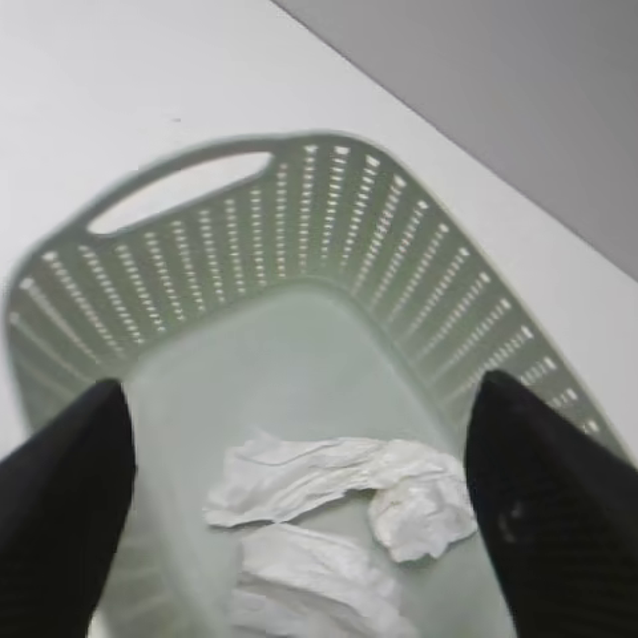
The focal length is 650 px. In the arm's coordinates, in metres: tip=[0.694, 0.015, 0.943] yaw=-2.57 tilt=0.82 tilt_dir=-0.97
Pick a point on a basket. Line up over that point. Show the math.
Basket: at (313, 299)
Spot straight below the gripper: (308, 496)
Gap right in the picture ≈ 0.003 m
Gap up in the picture ≈ 0.079 m
Picture right, in the arm's axes = (cos(yaw), sin(yaw)) = (cos(-2.57), sin(-2.57)) = (-0.841, -0.541)
Picture up, in the arm's axes = (-sin(yaw), cos(yaw)) = (0.541, -0.841)
Move = gap right × picture right + gap up × picture up = 0.003 × (-0.841, -0.541) + 0.079 × (0.541, -0.841) = (0.040, -0.068) m
New position = tip + move = (0.694, 0.015) + (0.040, -0.068) = (0.734, -0.053) m
Length of the move = √(0.040² + (-0.068)²) = 0.079 m
Lined up before moving (within 0.02 m)? 0.079 ≥ 0.02, so no
